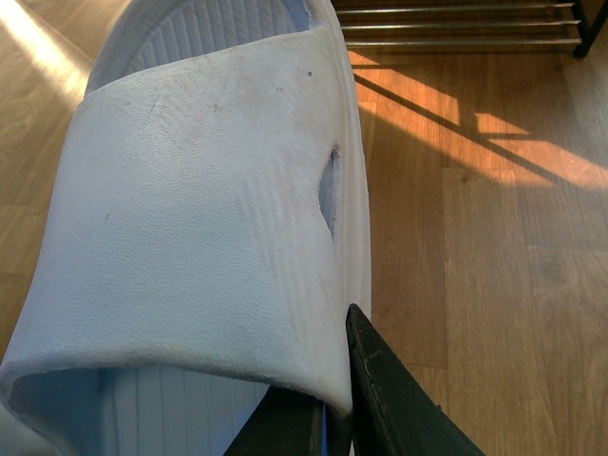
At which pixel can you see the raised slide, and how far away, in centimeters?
(191, 210), 7.4 centimeters

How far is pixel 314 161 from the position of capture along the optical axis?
86mm

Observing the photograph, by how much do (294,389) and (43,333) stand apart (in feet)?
0.162

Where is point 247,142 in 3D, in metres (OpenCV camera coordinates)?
(-0.012, -0.019, 0.081)

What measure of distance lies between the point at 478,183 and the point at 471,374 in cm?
29.1

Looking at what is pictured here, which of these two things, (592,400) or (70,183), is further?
(592,400)

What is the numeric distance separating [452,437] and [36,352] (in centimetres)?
7.5

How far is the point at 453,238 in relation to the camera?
1.797 feet

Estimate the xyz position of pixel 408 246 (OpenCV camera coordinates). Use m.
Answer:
(0.151, 0.020, 0.550)

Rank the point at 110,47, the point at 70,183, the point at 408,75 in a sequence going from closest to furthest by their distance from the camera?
the point at 70,183, the point at 110,47, the point at 408,75

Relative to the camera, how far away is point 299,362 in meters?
0.065

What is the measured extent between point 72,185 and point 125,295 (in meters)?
0.033

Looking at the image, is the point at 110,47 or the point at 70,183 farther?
the point at 110,47

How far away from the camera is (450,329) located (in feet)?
1.584

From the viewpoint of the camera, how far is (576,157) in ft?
1.928

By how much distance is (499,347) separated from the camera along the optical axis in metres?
0.464

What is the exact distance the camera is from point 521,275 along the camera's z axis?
50.8cm

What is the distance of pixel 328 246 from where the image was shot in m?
0.080
